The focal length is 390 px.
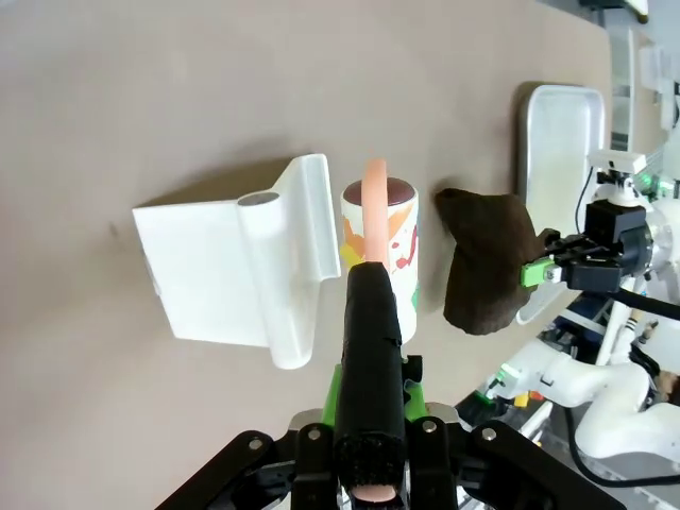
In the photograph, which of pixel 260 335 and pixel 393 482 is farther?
pixel 260 335

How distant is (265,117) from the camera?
0.856 feet

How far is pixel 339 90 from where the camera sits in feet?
0.941

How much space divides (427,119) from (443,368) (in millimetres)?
335

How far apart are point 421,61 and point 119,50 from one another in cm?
25.9

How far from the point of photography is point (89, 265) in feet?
0.724

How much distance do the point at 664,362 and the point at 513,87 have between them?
10.300ft

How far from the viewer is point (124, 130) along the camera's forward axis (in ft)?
0.683

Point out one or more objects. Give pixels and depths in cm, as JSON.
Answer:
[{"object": "lint roller", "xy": [379, 239], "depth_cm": 17.0}, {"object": "stand", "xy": [239, 267], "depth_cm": 22.3}]

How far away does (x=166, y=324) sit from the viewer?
26.7 centimetres

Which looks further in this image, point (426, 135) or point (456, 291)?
point (456, 291)

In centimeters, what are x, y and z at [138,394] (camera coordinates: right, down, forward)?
(-16.2, 10.8, 26.8)

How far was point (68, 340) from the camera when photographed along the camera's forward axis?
223 mm

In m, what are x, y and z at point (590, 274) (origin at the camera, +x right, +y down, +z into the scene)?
(0.255, 0.014, 0.337)

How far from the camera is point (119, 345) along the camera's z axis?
24.9cm

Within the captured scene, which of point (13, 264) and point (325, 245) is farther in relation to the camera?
point (325, 245)

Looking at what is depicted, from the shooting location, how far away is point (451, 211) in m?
0.380

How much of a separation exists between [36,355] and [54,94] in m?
0.180
